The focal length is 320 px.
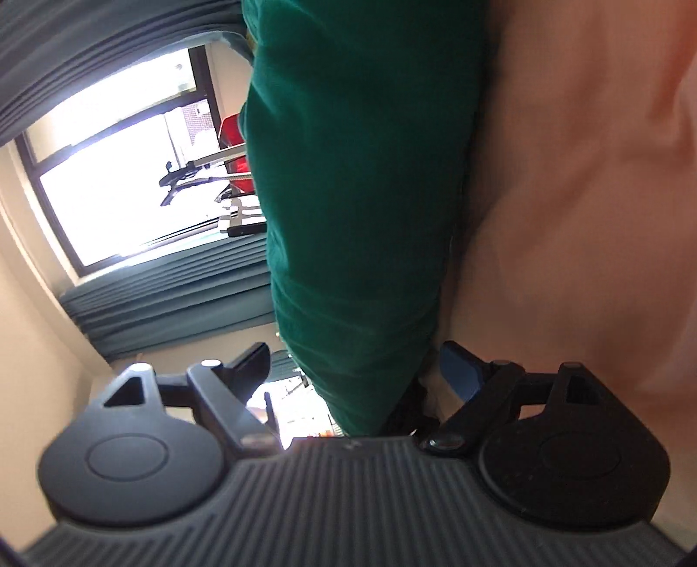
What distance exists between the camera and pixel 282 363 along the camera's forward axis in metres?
1.972

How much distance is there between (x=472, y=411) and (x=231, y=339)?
238.0cm

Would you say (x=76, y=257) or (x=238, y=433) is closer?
(x=238, y=433)

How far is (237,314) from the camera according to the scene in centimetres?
219.0

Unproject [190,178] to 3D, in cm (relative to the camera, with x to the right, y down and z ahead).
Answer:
(-65.0, -35.1, 114.8)

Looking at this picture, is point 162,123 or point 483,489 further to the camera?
point 162,123

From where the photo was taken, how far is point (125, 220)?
5.841ft

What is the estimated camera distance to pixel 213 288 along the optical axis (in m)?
2.018

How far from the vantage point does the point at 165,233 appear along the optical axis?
195.7 cm

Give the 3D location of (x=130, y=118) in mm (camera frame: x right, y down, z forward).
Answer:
(-1291, -854, 1402)

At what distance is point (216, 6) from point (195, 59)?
0.352 meters

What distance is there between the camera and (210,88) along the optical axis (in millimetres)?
1476

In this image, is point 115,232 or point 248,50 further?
point 115,232

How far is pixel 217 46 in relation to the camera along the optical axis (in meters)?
1.313

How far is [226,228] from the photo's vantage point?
1.092m

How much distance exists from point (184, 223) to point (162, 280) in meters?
0.416

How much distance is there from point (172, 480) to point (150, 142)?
6.861 feet

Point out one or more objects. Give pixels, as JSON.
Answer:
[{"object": "sheet", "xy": [588, 196]}]
